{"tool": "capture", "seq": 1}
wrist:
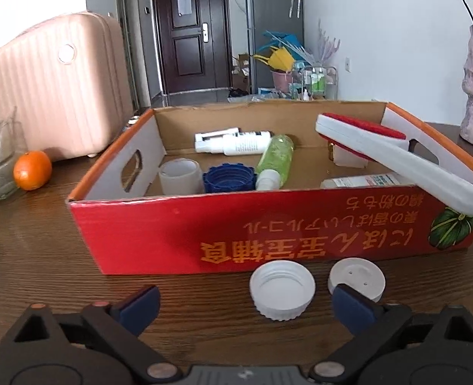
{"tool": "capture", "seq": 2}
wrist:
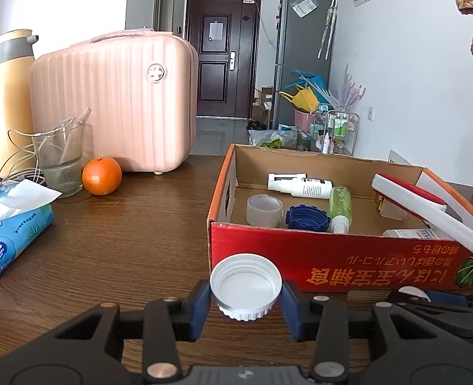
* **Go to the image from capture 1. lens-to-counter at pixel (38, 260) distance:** 22.5 centimetres
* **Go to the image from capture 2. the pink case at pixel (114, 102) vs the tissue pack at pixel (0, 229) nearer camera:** the tissue pack
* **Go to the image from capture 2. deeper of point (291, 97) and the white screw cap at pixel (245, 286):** point (291, 97)
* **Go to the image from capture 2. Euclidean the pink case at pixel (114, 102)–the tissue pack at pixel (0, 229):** 26.3 centimetres
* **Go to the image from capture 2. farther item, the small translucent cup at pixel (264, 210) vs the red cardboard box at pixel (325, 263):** the small translucent cup
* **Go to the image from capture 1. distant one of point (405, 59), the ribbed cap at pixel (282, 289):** point (405, 59)
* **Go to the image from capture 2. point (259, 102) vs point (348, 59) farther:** point (259, 102)
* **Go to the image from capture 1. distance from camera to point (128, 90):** 47.0 centimetres
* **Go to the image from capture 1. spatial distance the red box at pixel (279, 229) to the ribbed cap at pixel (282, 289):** 3.8 centimetres
